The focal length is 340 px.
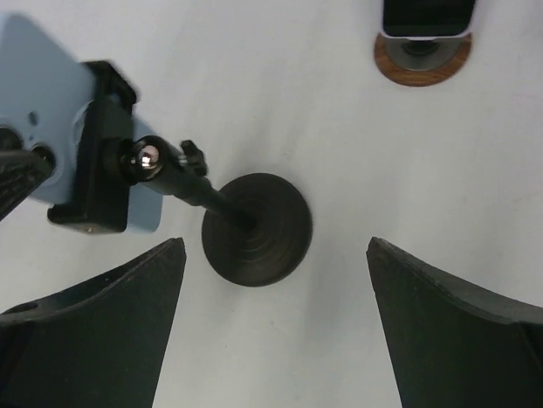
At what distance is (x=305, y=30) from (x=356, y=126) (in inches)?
5.62

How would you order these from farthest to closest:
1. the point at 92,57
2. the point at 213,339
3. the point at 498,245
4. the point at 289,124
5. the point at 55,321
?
the point at 92,57 > the point at 289,124 > the point at 213,339 > the point at 498,245 > the point at 55,321

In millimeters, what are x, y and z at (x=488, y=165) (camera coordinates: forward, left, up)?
(296, -192, 34)

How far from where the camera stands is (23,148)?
138 millimetres

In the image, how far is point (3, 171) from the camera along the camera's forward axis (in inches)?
5.09

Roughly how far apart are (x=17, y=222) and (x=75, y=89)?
1.212 feet

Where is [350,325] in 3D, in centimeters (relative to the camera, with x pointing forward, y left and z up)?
(29.3, -6.9, -10.5)

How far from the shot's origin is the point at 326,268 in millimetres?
313

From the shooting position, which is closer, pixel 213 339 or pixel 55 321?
pixel 55 321

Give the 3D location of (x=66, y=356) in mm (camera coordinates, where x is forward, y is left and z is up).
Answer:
(68, 41, -31)

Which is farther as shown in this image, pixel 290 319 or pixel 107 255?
pixel 107 255

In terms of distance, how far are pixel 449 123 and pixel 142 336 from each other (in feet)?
1.046

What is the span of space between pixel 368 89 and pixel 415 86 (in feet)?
0.150

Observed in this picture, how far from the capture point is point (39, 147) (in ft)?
0.480

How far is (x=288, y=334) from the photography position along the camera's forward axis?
0.306 meters

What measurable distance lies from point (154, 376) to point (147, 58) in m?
0.445

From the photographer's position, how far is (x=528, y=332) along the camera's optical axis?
2.08 inches

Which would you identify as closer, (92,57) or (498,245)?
(498,245)

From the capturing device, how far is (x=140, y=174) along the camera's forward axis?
177 millimetres

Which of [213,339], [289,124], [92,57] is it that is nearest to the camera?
[213,339]

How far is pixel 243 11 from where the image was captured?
0.433 m

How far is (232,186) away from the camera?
0.353m

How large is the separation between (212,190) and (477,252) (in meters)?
0.223
